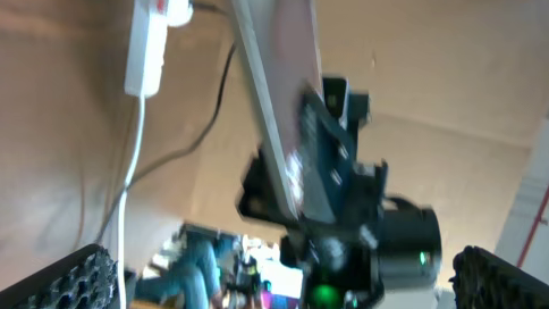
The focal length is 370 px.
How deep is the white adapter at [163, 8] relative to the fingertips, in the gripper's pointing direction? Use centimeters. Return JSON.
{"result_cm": 40.0}
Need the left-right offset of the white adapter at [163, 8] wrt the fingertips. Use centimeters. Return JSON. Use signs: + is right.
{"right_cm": -15.2}
